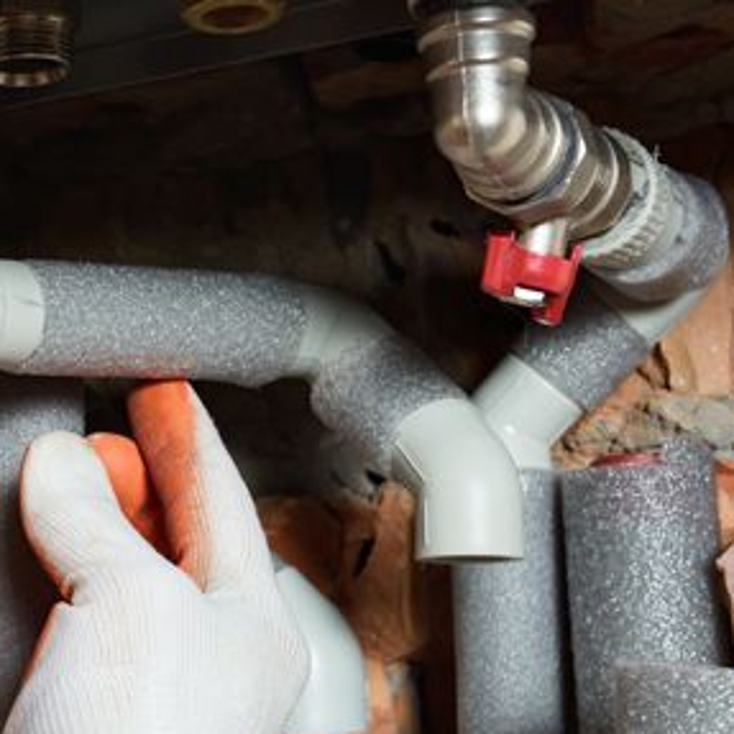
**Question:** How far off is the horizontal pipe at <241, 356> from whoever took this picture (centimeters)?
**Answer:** 103 centimeters

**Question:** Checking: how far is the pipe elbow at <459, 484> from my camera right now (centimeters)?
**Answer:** 98 centimeters

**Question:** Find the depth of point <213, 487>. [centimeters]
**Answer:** 101 centimeters

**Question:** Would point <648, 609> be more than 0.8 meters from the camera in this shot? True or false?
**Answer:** true

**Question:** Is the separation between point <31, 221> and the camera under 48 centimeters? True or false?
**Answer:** false

